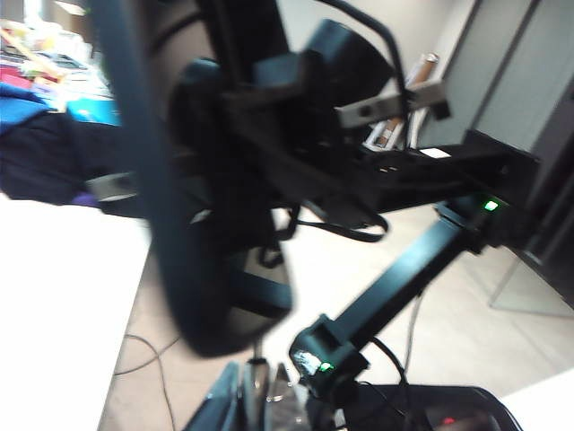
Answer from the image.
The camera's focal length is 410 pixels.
**Let me know the depth of pixel 45,382. (in feet) Digits only.**
1.5

**How far away from the viewer does pixel 455,403 sit? (in feet) Digits only.**
2.1

**Is pixel 480,367 farther from the camera than pixel 161,347?**
Yes

**What's the depth to pixel 491,342? (in feet) Digits only.**
7.8

**If I'm looking through this camera, how far away is pixel 4,82? (in feet) Digits only.**
3.0

**What's the z-distance of pixel 35,49 from the camera? (in feet) Digits only.**
4.6

